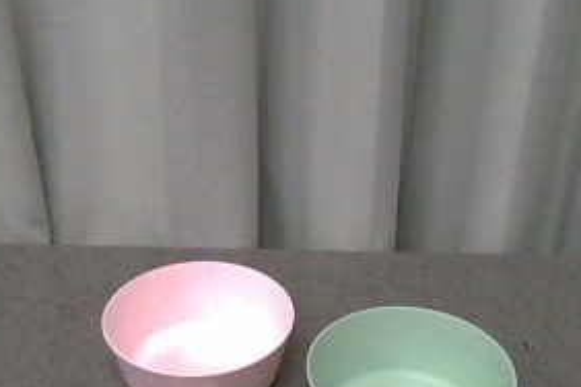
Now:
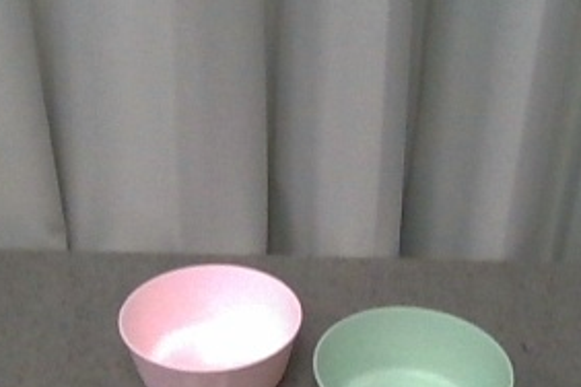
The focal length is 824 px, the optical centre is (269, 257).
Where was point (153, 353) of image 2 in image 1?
[137, 355]
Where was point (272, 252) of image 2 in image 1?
[264, 245]
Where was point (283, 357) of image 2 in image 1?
[274, 359]
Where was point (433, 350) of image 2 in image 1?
[432, 351]
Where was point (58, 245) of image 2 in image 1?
[41, 239]
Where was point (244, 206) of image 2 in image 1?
[234, 199]
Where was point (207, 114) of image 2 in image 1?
[194, 102]
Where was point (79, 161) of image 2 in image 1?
[61, 152]
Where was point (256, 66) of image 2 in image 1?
[246, 53]
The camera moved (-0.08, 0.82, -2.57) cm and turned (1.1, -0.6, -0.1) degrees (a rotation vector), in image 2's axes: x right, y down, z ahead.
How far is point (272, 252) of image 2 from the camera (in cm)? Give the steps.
Same point in image 1: (264, 245)
Lens distortion: small
Without the rotation = (264, 245) rotated by (-1.1, 0.6, 0.1) degrees = (273, 261)
Shift in y = 261 - 252 = 9 px, too small to triangulate
Estimated depth ≈ 73.4 cm
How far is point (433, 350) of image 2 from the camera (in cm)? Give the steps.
Same point in image 1: (432, 351)
Lens distortion: small
Without the rotation = (432, 351) rotated by (-1.1, 0.6, 0.1) degrees = (441, 368)
Shift in y = 368 - 350 = 18 px
Pixels from centre = 368 - 257 = 111 px
Depth = (focal length × move down - pixels from centre × move ahead) / shift = (824 × 0.82 - 111 × (-2.57)) / 18 = (675.68 - (-285.27)) / 18 = 960.95 / 18 = 53.4 cm
